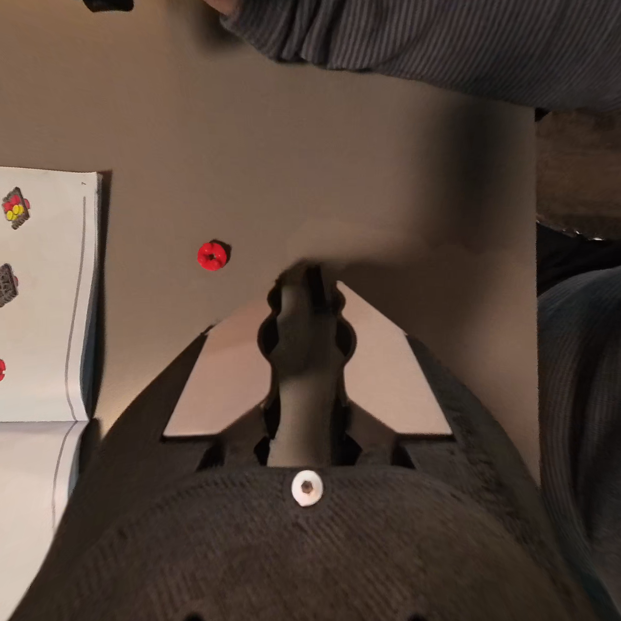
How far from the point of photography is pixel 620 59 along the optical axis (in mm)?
139

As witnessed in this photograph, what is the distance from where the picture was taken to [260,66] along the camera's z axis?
157mm

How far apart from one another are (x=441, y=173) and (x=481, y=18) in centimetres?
6.8

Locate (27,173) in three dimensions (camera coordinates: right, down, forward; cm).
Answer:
(-15.2, -7.4, 14.0)

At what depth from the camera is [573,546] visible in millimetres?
177

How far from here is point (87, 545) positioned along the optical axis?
46mm

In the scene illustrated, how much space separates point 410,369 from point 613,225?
1503mm

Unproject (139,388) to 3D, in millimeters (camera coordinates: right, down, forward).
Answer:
(-95, 44, 146)

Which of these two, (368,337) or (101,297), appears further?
(101,297)

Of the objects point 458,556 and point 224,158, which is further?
point 224,158

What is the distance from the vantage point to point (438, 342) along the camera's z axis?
16.5 cm

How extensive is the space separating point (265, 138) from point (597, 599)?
35.8cm

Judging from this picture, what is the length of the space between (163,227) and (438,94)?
19.2 centimetres

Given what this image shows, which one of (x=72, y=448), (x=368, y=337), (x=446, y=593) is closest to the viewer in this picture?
(x=446, y=593)

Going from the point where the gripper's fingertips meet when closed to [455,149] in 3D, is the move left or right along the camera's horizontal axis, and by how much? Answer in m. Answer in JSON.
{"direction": "right", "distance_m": 0.094}

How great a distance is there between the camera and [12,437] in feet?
0.431

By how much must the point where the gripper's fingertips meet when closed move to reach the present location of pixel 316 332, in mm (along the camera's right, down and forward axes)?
(3, 29, 5)

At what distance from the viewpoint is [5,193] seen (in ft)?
0.455

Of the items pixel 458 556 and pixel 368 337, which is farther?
pixel 368 337

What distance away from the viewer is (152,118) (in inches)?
5.91

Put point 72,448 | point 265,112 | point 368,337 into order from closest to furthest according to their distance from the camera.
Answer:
point 368,337
point 72,448
point 265,112

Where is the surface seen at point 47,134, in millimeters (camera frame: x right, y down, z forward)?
(-145, -97, 144)

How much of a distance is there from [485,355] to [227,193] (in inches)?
7.49

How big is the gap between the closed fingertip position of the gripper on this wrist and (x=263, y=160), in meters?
0.080

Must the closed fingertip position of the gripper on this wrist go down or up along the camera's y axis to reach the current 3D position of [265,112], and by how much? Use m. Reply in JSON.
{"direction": "up", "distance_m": 0.105}

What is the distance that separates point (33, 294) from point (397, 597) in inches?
7.55

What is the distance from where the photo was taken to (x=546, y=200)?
0.977 meters
